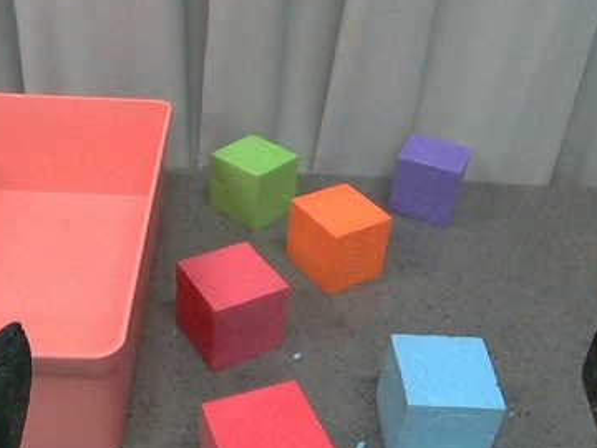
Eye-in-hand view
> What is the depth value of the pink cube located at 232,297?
460 mm, roughly.
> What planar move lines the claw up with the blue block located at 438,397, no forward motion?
Translate 107 mm right and 214 mm down.
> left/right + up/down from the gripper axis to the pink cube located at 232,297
The gripper should go 15 mm left and 204 mm down.
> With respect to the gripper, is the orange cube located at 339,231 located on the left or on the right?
Going by the photo, right.
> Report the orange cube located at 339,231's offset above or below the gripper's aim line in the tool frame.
Go 203 mm down.
